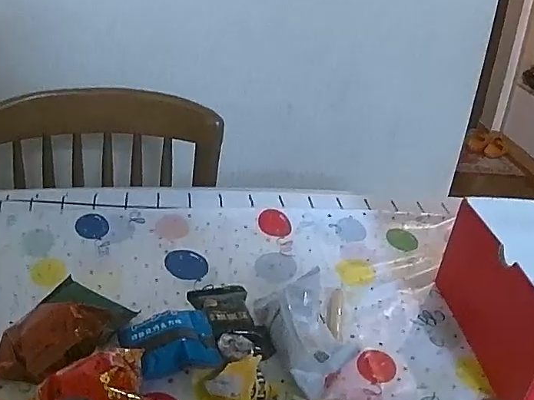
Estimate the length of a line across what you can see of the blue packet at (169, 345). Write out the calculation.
Physical span ≈ 4.8 cm
Opposite edges: (163, 313), (175, 371)
Apparent span = sqrt((175 - 163)^2 + (371 - 313)^2) = 59 px
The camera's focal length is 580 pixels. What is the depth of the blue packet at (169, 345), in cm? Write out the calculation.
Distance from the camera = focal length * physical span / apparent span = 580 * 4.8 / 59 = 47.2 cm
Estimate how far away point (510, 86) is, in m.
2.996
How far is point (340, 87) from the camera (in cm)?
134.1
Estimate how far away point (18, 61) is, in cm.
111.5
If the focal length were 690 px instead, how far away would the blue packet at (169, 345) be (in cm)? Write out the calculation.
Distance from the camera = focal length * physical span / apparent span = 690 * 4.8 / 59 = 56.1 cm
